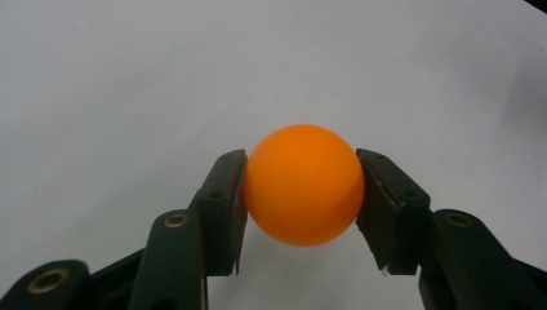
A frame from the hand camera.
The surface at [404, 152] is 0 cm above the work surface.
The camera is 15 cm above the work surface.
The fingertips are 5 cm off the work surface.
